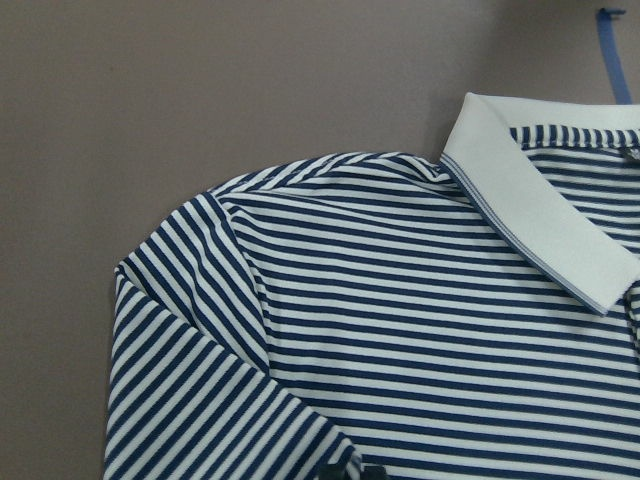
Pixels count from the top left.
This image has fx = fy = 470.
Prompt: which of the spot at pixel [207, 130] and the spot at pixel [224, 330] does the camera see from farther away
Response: the spot at pixel [207, 130]

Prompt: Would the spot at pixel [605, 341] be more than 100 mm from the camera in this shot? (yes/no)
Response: yes

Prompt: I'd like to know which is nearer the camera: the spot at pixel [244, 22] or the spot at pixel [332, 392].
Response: the spot at pixel [332, 392]

